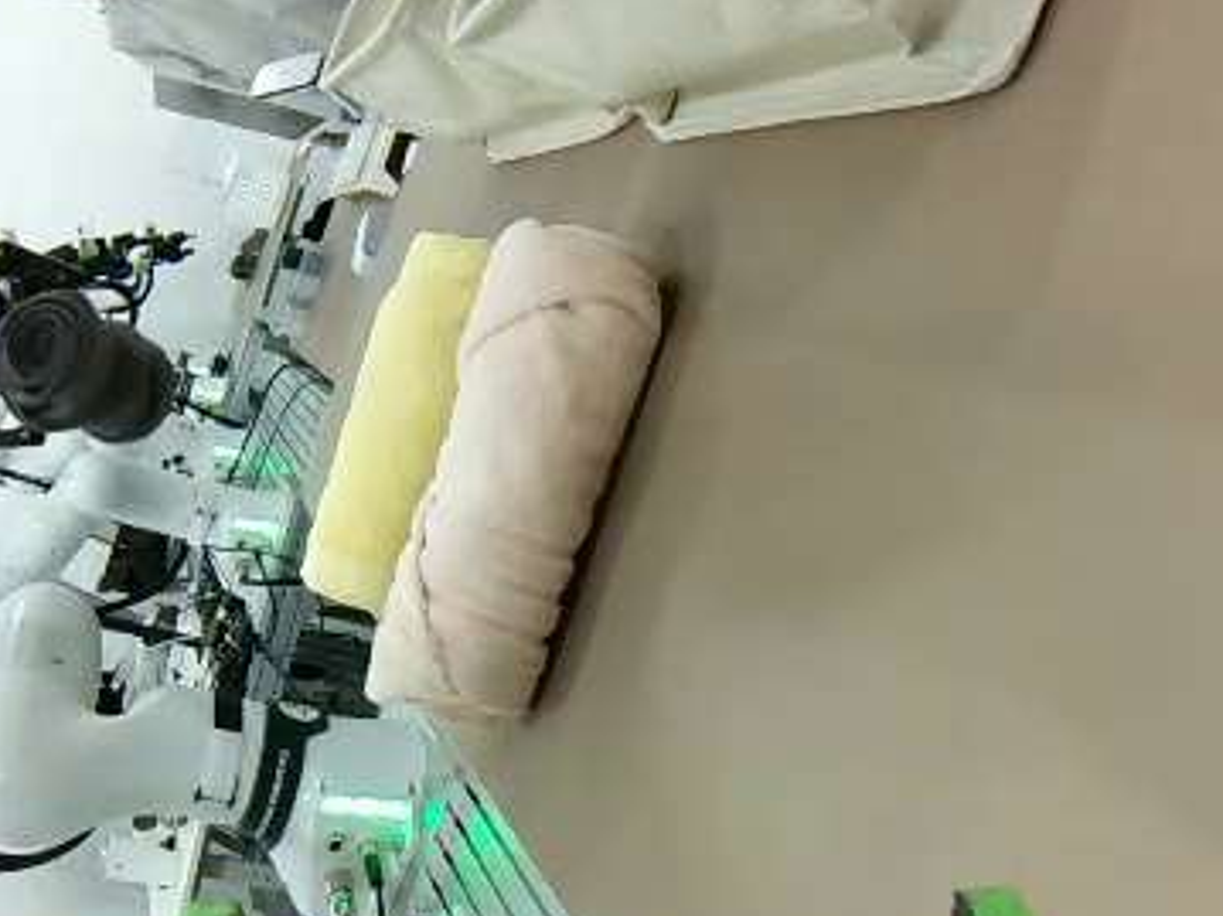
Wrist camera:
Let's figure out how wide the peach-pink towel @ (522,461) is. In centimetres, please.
7 centimetres

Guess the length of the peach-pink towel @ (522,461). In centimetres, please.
21 centimetres

